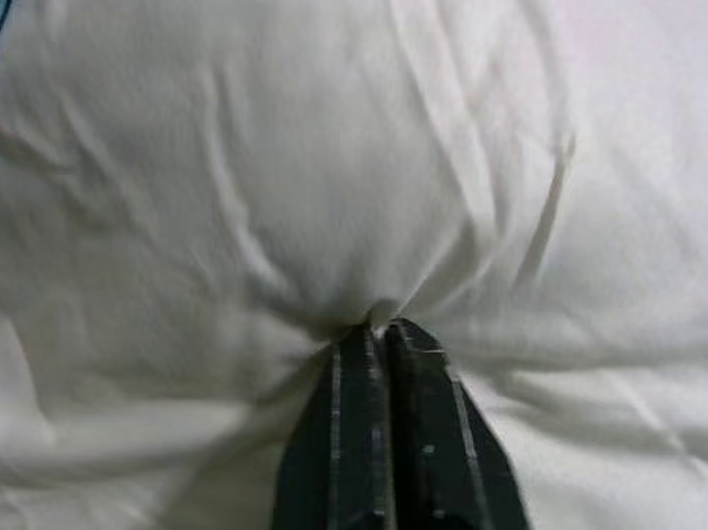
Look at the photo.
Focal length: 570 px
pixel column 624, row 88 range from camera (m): 0.102
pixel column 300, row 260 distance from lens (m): 0.098
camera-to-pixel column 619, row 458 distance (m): 0.106
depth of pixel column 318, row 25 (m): 0.090
